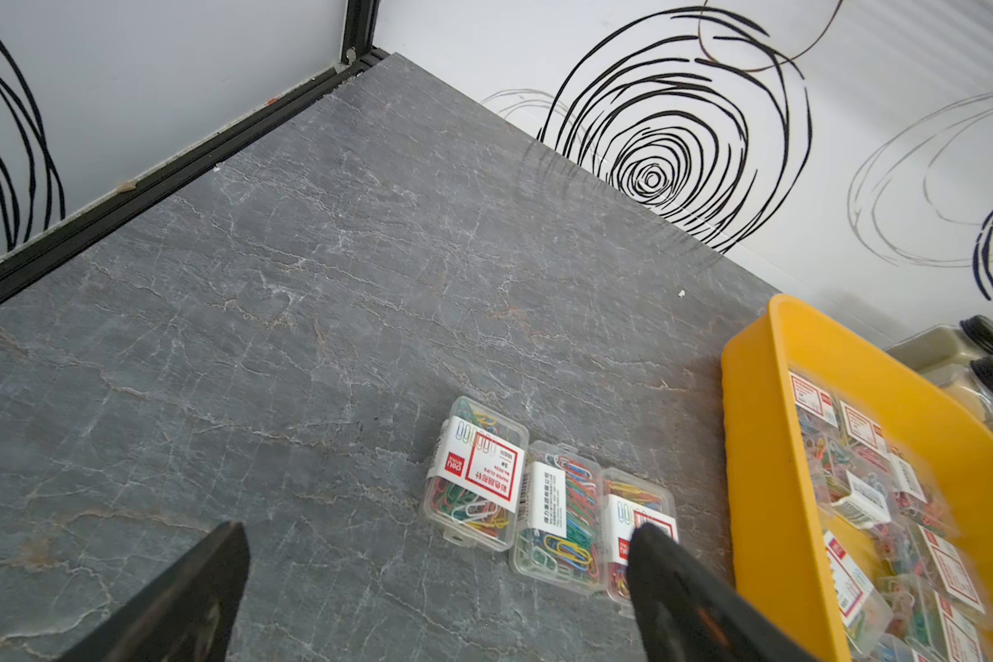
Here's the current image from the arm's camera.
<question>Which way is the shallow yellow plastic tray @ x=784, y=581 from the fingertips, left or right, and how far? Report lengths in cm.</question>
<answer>right: 19.7 cm</answer>
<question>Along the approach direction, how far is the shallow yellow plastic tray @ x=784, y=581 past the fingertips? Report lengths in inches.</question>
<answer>2.9 in</answer>
